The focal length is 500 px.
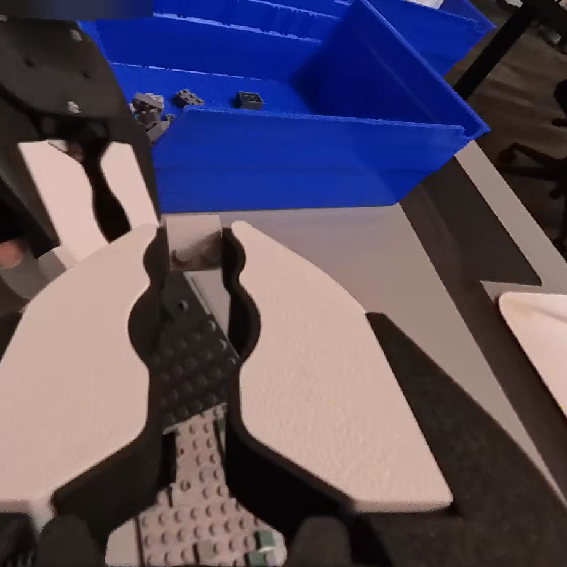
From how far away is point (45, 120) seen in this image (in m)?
0.176

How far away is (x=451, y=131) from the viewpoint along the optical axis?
1.343 ft

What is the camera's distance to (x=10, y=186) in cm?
15.4

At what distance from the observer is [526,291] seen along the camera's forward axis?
0.517m

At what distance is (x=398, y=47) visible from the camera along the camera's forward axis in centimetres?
48.4

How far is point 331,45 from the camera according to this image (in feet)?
1.769
